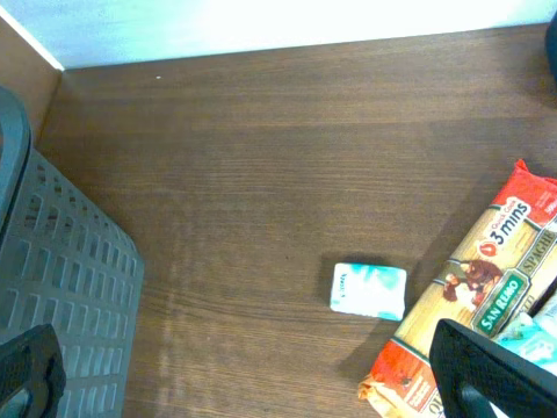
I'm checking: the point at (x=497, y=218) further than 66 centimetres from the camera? no
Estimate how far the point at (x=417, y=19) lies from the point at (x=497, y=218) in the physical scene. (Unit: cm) 30.8
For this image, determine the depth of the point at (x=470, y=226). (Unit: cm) 45.5
